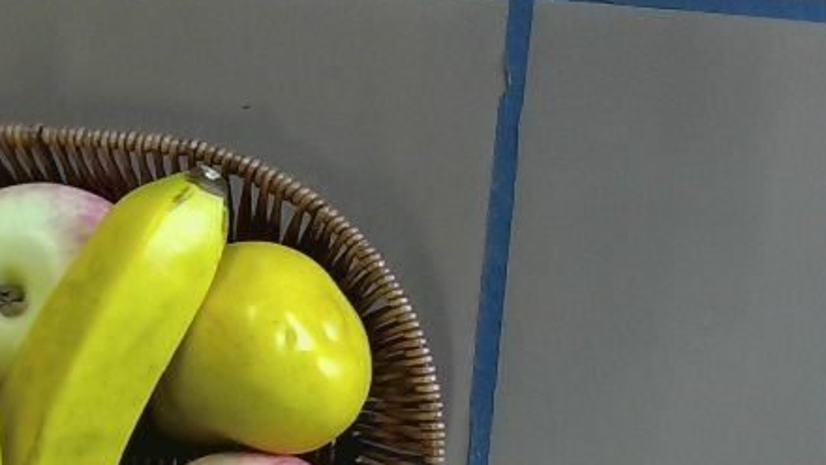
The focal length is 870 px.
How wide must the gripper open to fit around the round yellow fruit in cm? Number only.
6.5
